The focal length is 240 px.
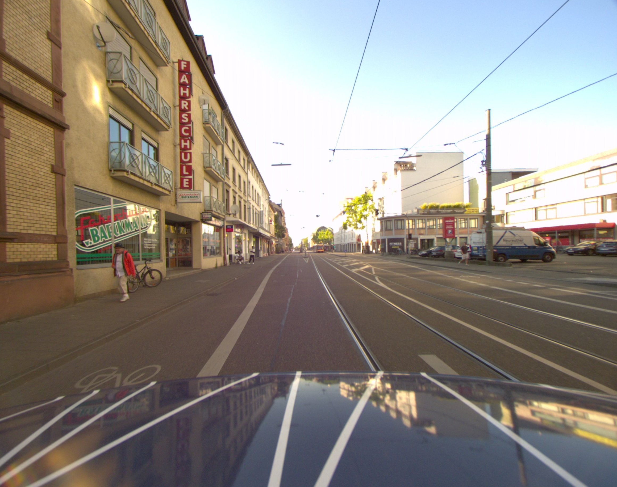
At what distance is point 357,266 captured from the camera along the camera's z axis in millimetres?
24195

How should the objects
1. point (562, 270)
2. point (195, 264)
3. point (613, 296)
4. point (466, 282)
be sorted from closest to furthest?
point (613, 296) → point (466, 282) → point (195, 264) → point (562, 270)

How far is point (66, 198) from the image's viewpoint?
6146 mm

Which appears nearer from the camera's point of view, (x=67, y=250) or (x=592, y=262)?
(x=67, y=250)

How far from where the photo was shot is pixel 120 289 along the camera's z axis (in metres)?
6.45

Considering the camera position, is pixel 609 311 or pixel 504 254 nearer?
pixel 609 311

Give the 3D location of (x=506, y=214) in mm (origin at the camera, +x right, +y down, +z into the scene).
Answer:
(30724, -4467, 39266)

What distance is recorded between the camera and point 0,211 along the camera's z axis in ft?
15.1

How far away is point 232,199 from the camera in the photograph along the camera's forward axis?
22.8 meters

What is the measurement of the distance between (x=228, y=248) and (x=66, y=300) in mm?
15249

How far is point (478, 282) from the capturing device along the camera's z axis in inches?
511

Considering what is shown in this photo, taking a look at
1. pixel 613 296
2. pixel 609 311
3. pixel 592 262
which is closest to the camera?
pixel 609 311

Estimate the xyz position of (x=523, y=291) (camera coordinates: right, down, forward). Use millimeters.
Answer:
(8899, 1994, 10388)

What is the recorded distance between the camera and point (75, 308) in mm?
6180

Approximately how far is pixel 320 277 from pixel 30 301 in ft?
40.2

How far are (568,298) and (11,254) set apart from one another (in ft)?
52.4

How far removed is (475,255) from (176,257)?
872 inches

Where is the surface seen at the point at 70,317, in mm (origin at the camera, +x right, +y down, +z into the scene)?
(-5679, 1773, 5485)

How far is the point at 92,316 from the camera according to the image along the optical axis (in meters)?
5.61

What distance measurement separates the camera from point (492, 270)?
17.7 meters

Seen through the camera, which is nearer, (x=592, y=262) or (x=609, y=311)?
(x=609, y=311)

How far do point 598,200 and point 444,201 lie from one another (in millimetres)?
20312

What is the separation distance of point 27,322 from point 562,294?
16594 mm
